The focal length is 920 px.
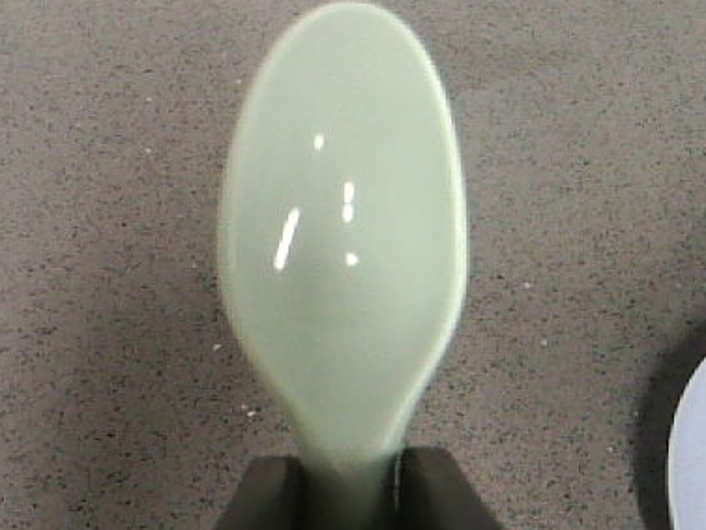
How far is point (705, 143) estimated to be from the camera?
0.542 metres

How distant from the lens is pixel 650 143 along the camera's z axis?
1.767 feet

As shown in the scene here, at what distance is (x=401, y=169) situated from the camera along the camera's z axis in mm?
121

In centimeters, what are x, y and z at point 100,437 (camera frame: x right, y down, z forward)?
(-11.3, 7.8, 41.6)

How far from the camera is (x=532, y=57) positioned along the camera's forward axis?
568 millimetres

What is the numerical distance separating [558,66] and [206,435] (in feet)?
1.015

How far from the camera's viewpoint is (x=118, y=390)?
42.8 centimetres

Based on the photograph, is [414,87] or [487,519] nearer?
[487,519]

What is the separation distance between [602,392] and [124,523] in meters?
0.229

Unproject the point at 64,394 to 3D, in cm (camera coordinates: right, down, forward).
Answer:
(-13.2, 5.9, 42.5)

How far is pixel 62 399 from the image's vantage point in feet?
1.390

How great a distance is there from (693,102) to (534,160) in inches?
4.42

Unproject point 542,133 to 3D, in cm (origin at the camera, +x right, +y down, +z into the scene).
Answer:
(10.8, -7.5, 53.5)

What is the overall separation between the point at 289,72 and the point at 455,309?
0.038 meters

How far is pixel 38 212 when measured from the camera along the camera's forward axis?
0.477m

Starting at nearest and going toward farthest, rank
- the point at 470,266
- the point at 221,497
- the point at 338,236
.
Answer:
the point at 338,236, the point at 221,497, the point at 470,266

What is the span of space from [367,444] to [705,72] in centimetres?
52.4

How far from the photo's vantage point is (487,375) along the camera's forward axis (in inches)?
17.69

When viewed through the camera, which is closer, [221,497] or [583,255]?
[221,497]

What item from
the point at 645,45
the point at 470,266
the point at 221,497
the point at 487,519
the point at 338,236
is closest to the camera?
the point at 487,519

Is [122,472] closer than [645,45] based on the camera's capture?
Yes

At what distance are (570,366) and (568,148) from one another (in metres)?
0.139

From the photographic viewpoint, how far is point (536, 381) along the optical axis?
44.9 cm
